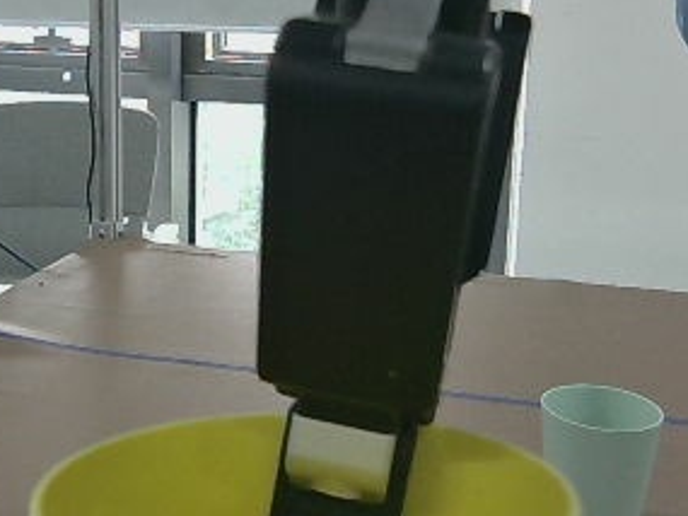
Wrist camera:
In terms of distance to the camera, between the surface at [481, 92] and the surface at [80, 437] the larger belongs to the surface at [80, 437].
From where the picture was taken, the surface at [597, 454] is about 0.726 meters away.
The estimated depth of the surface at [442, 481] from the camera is 0.220 meters.
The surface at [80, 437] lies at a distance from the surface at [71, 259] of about 0.497 meters.
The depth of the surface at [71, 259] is 1.318 meters.
